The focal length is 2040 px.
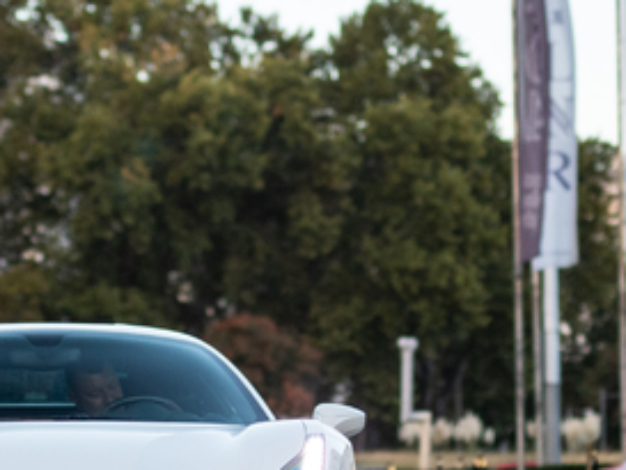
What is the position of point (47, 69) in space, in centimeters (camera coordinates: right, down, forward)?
(-863, -536, 6602)

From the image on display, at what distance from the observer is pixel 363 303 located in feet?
208

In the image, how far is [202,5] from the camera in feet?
213

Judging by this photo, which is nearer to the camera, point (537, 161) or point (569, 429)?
point (537, 161)

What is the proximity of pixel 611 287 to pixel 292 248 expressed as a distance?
1125cm

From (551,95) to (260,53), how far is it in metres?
29.5

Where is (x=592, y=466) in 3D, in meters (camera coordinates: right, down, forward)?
(3.00, 2.49, 21.94)

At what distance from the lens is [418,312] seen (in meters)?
62.5

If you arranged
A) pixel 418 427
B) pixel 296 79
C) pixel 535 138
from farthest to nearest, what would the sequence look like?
pixel 296 79
pixel 418 427
pixel 535 138

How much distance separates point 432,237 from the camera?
6257 centimetres

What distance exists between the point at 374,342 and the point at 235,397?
184ft

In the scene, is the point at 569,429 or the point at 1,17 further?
the point at 1,17

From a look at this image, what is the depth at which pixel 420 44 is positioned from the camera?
66398 mm

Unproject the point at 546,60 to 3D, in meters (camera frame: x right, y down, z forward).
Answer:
(4.18, -3.11, 36.81)

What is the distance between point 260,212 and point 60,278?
22.1 ft

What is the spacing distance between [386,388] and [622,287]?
17290mm

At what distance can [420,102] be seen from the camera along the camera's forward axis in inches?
2476

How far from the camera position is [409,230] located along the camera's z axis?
2462 inches

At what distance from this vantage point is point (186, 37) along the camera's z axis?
63846 millimetres

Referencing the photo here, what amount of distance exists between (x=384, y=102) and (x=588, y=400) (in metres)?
15.5

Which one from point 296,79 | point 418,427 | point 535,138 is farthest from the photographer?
point 296,79

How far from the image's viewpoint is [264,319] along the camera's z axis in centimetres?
5963

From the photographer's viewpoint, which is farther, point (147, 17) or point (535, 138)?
point (147, 17)
